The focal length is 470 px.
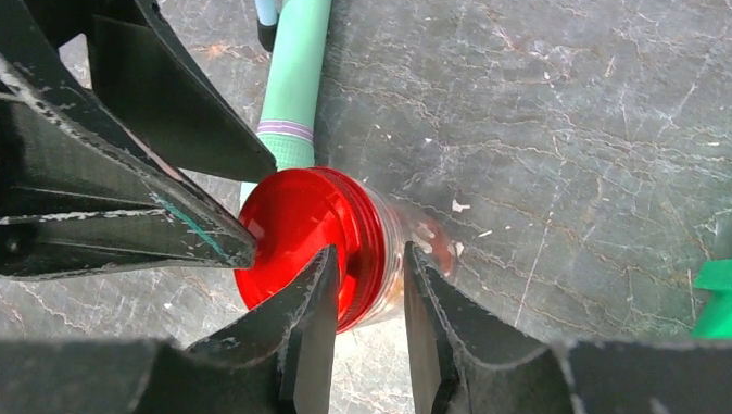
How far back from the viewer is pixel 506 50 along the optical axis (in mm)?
281

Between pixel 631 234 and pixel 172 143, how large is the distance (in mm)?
230

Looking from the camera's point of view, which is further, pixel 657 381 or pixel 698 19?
pixel 698 19

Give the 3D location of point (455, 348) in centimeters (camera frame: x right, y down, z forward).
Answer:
(1.4, 2.2, 7.2)

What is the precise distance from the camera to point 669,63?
0.808 ft

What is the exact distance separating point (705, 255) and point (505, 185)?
0.342 feet

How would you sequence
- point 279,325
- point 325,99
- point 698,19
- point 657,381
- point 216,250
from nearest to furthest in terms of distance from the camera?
1. point 657,381
2. point 279,325
3. point 216,250
4. point 698,19
5. point 325,99

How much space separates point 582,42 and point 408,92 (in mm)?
106

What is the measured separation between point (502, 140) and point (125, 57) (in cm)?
19.8

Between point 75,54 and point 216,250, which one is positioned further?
point 75,54

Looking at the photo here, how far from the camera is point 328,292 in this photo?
0.378 ft

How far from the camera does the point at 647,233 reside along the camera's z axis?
9.43 inches

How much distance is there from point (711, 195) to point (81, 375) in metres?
0.28

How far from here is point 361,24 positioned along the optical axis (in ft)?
1.06

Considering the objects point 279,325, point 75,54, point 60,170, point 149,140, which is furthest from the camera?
point 75,54

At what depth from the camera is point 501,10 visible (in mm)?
286

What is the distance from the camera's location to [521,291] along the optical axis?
0.26 m

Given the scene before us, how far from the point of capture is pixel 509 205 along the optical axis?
0.879 ft

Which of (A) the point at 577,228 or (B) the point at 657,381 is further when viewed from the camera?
(A) the point at 577,228

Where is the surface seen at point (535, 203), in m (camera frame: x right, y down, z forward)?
(0.096, -0.002, 0.263)

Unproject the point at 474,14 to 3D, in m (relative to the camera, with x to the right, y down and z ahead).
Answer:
(0.068, -0.121, 0.292)

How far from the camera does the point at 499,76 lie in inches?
11.05

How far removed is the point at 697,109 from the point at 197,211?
249mm
